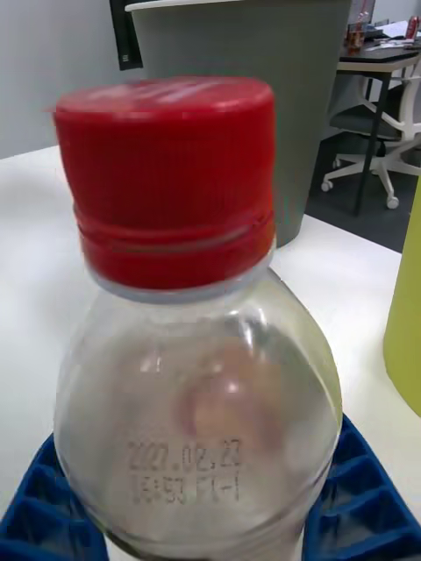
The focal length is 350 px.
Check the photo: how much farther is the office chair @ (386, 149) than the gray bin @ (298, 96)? 185.4 cm
